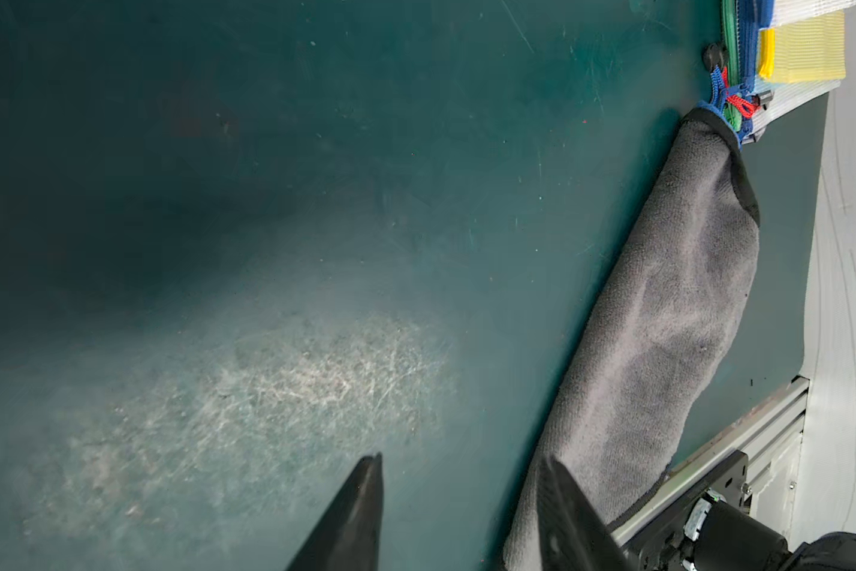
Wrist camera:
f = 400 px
> how far do the fingers have to go forward to get to the grey cloth @ (660, 312)
17.5 cm
> Which way is the grey cloth @ (660, 312) from the fingertips, left or right, and how far?
13.7 cm to the right
